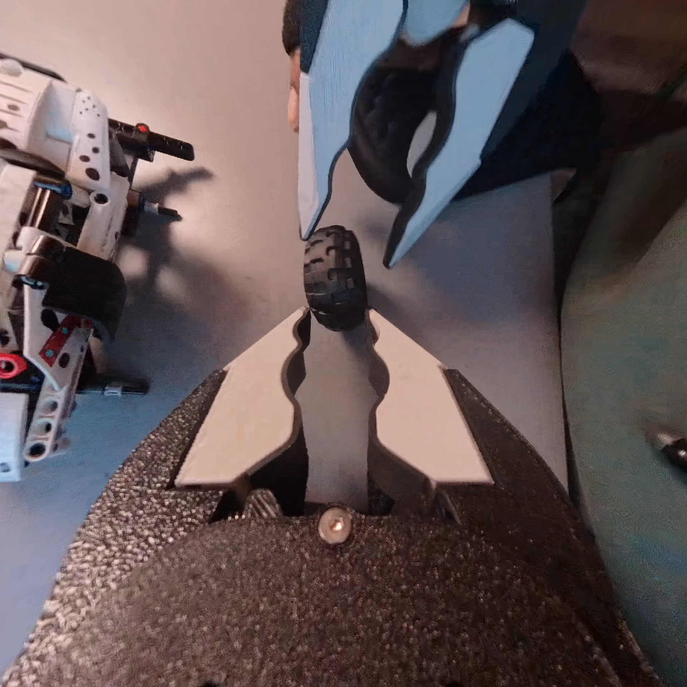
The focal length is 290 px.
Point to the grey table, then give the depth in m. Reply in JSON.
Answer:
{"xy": [230, 93], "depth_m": 0.215}

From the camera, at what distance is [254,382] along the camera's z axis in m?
0.09

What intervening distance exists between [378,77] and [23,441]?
0.912 feet

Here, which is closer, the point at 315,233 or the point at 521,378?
the point at 315,233

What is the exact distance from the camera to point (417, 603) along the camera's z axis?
0.04 metres

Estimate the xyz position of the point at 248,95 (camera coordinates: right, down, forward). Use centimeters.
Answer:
(-7.1, -18.6, 21.6)

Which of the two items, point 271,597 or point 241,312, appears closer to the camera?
point 271,597

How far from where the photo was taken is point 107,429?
168mm

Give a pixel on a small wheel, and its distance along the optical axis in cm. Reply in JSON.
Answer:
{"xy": [334, 278], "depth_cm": 13.2}

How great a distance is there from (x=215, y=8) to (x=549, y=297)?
13.35 inches

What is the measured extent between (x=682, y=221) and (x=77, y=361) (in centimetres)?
28.6

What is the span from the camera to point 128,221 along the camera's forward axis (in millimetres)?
172

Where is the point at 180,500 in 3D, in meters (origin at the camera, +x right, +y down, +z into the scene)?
(-0.034, 0.032, 0.060)

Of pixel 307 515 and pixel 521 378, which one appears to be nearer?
pixel 307 515

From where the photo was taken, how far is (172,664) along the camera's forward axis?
3.8 centimetres

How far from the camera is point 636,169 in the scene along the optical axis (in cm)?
18.4

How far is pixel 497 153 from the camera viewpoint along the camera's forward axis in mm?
192

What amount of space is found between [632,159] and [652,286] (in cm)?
11.3

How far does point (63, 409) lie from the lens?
0.11 meters
